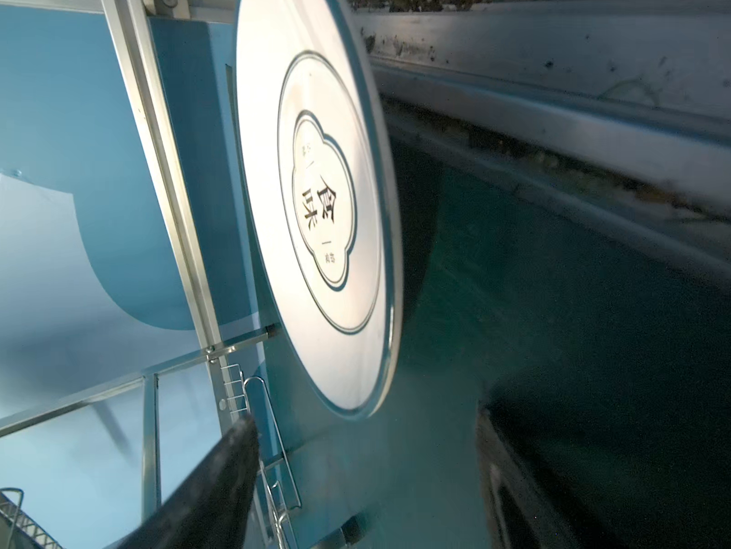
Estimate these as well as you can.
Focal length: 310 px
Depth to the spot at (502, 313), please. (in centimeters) 8.7 cm.
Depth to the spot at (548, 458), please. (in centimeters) 8.5 cm.
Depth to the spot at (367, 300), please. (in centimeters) 14.3 cm.
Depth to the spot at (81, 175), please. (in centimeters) 32.7 cm.
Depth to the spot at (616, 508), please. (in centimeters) 7.2 cm.
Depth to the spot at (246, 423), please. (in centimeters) 8.7 cm.
